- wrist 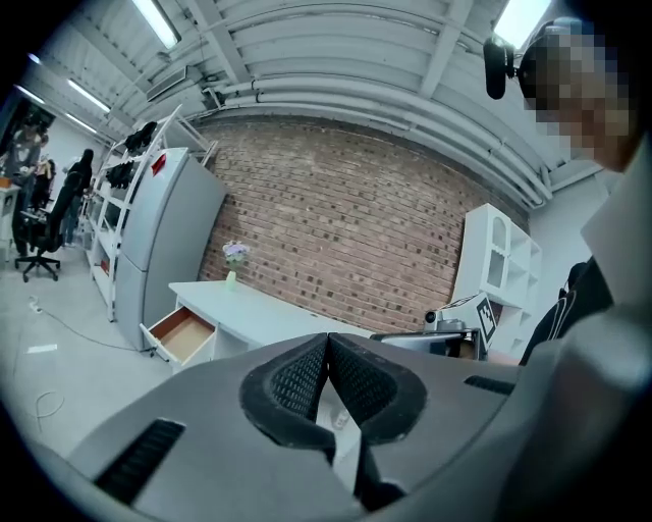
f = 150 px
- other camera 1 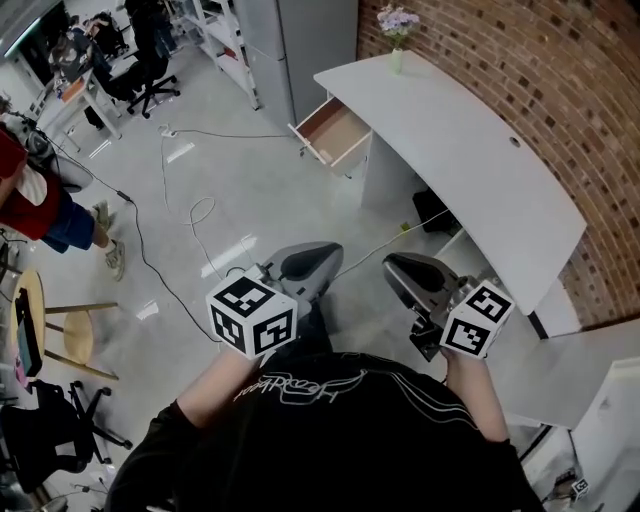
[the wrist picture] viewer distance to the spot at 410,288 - 3.7 feet
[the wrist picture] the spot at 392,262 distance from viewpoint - 3.8 feet
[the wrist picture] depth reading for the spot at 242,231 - 4.1 feet
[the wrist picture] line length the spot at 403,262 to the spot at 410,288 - 0.7 feet
